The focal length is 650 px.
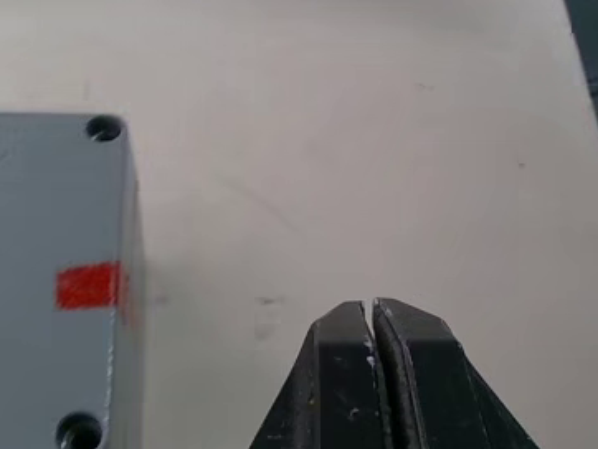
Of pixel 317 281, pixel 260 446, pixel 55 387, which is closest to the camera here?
pixel 260 446

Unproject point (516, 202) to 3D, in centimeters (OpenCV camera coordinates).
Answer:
(7.3, -0.7, 21.6)

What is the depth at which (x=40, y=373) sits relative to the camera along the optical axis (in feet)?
0.35

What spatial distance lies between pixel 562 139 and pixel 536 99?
20mm

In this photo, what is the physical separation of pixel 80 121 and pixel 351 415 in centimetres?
9.9

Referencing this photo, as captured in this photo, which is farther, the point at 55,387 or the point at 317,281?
the point at 317,281

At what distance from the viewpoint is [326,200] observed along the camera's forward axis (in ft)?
0.67

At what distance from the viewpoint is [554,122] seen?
0.794 ft

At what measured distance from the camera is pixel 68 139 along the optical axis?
0.449 feet

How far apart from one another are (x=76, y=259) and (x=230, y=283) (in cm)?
6.5

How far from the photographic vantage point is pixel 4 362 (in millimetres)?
108

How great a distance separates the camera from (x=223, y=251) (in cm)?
18.8

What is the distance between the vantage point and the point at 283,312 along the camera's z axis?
0.585 feet

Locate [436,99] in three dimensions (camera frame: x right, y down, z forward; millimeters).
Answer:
(50, -45, 239)

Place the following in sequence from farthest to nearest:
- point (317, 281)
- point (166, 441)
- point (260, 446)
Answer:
1. point (317, 281)
2. point (166, 441)
3. point (260, 446)

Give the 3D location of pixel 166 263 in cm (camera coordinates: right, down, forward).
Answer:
(-3.7, 1.1, 18.3)

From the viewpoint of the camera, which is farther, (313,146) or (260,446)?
(313,146)

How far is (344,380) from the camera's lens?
0.236 feet

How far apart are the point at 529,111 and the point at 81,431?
20.0 cm

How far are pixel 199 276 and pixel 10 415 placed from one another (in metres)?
0.08

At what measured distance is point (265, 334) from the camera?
0.570 ft

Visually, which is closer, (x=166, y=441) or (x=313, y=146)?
(x=166, y=441)
